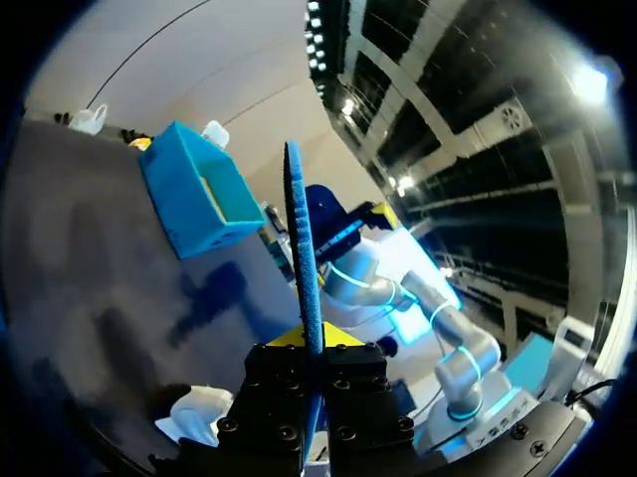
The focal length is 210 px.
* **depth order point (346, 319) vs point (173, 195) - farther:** point (346, 319)
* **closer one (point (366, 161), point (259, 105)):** point (259, 105)
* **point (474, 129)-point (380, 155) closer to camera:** point (474, 129)
